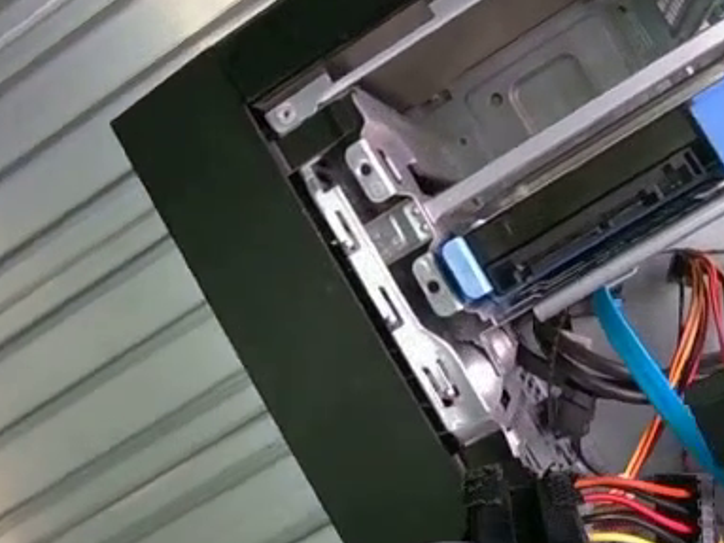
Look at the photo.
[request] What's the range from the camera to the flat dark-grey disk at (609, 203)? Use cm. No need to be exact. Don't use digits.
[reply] nineteen centimetres
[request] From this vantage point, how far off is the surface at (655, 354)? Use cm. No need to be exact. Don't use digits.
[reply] thirty-three centimetres
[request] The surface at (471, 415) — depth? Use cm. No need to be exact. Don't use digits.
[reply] nineteen centimetres
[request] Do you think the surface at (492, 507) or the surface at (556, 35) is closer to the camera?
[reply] the surface at (492, 507)
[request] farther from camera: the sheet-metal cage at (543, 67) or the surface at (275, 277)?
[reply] the sheet-metal cage at (543, 67)
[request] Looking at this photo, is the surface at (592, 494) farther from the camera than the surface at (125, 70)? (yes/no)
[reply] no
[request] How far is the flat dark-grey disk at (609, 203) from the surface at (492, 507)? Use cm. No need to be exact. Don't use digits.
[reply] nine centimetres
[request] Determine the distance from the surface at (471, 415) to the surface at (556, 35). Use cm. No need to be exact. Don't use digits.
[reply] twenty-one centimetres
